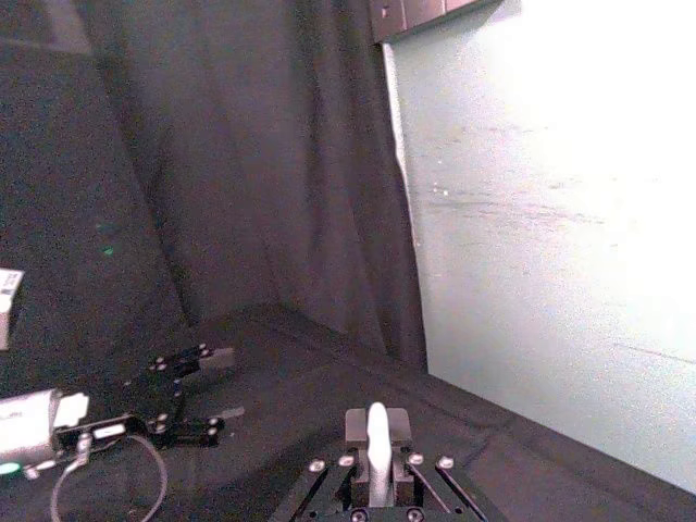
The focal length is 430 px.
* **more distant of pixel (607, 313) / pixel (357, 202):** pixel (357, 202)
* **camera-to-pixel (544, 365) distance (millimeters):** 781
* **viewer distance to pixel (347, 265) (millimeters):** 951
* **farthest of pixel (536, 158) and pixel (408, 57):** pixel (408, 57)
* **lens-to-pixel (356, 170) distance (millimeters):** 893
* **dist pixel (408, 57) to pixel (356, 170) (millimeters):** 238
